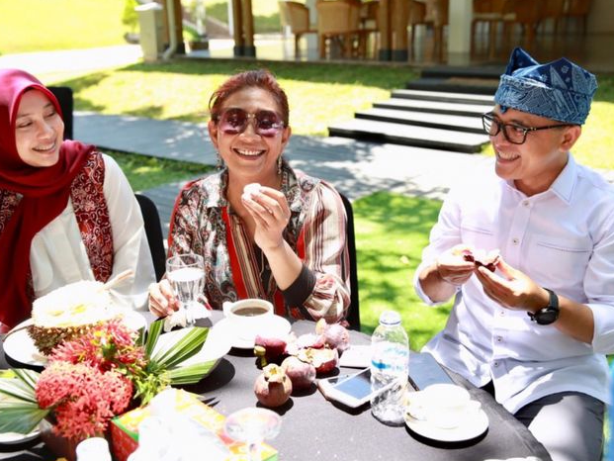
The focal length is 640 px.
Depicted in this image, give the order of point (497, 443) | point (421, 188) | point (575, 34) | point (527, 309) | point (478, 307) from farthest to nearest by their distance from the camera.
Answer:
point (575, 34), point (421, 188), point (478, 307), point (527, 309), point (497, 443)

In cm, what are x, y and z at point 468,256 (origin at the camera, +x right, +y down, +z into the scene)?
(53, 9, 213)

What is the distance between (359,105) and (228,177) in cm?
869

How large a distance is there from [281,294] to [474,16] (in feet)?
44.7

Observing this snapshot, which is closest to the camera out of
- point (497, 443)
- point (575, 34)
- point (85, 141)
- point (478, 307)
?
point (497, 443)

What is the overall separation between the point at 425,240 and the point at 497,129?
3.28 meters

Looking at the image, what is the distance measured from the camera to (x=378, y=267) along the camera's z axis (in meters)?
4.99

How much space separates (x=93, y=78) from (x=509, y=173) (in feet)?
51.1

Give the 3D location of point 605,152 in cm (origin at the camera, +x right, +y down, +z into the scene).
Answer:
(366, -95, 790)

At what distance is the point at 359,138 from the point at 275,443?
27.7ft

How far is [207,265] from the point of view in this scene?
2501 mm

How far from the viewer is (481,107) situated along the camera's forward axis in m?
9.76

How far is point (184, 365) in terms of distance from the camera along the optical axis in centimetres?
173

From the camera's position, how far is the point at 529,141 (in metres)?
2.18

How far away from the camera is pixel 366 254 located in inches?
206

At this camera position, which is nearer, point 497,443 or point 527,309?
point 497,443

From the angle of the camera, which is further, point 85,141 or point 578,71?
point 85,141

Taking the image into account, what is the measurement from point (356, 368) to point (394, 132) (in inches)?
311

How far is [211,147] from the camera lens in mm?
9428

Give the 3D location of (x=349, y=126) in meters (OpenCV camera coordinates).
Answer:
(0.66, -1.62, 9.97)

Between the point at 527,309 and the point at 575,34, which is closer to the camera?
the point at 527,309

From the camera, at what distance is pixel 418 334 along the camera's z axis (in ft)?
13.1

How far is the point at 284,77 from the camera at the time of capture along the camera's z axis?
13.2 meters
